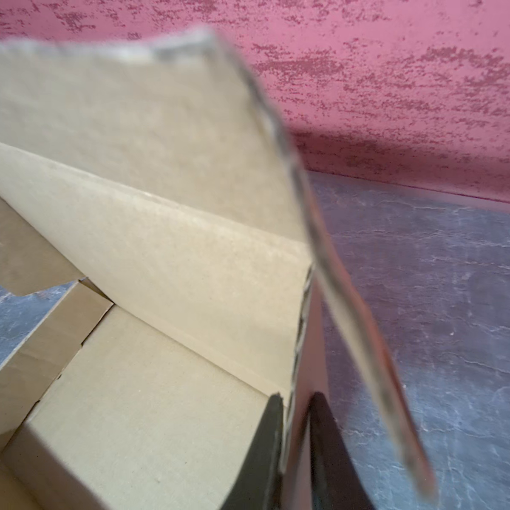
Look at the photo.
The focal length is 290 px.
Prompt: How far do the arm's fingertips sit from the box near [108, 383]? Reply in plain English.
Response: 25.9 centimeters, roughly.

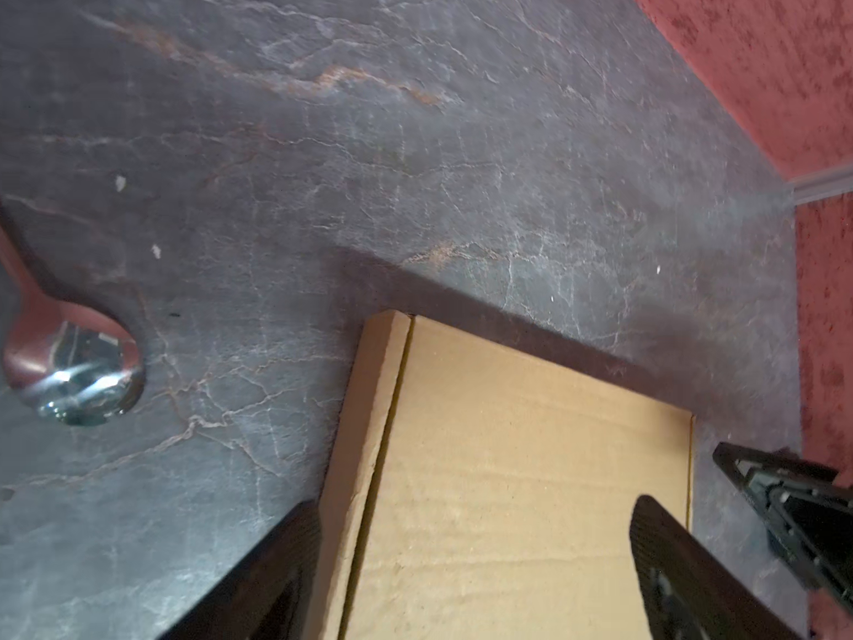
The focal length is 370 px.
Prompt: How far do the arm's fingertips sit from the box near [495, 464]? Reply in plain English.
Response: 10.4 centimeters, roughly.

